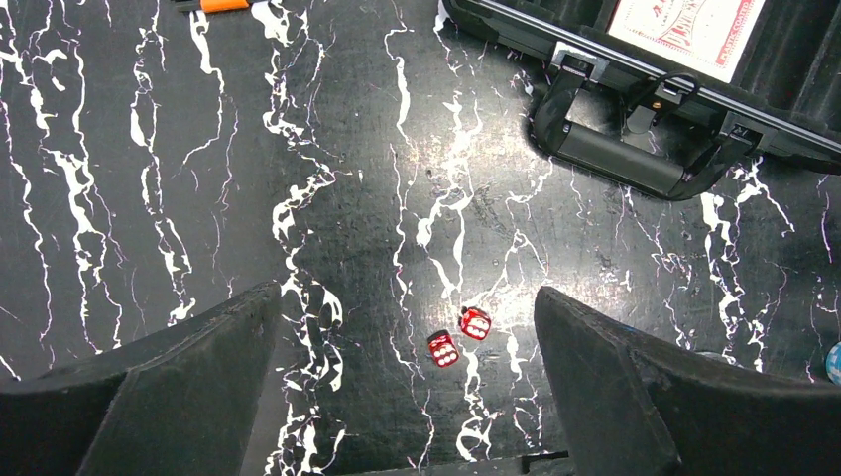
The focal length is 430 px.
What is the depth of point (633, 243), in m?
0.326
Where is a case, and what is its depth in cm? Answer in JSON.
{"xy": [766, 114], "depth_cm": 27.1}
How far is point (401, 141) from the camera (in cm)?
31.8
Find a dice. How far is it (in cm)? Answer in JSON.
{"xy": [442, 347], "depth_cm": 31.2}
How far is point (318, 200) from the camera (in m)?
0.320
